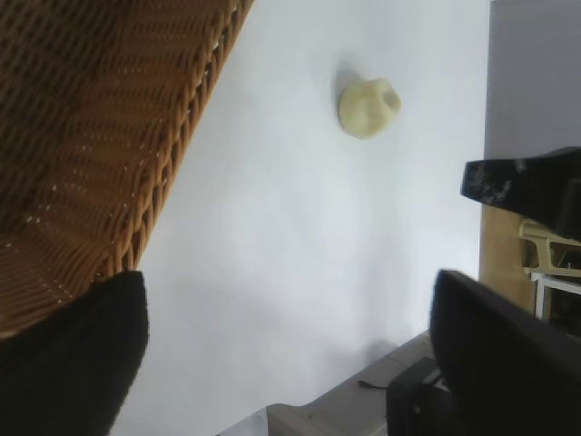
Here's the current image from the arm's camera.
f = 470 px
distance from camera to the spot at pixel (8,53) in centimeters? Roughly is fine. Number only.
Answer: 25
Which is the closer of the two, the spot at pixel (38,346) or the spot at pixel (237,371)?
Answer: spot at pixel (38,346)
Say the depth of the spot at pixel (162,258). Give it in centimeters. Roughly is fine. Number only.
Answer: 34
Checking: how far is the spot at pixel (83,333) from my camera right now in centimeters? Roughly is fine. Number only.
Answer: 9
Give me the direct distance from the spot at pixel (38,346) to the spot at pixel (329,58). Give it in centimeters. Roughly is fine. Number only.
Answer: 41
What depth does the camera see the spot at pixel (329,58) at in centimeters? Roughly is fine. Number only.
Answer: 45
I'd like the distance from the camera to the spot at pixel (466,123). Give it in centimeters. Roughly is fine. Number only.
Answer: 64
What's the distance between the spot at pixel (162,258) and the spot at pixel (8,53) in centimeters? Roughly is fine. Number only.
Answer: 16
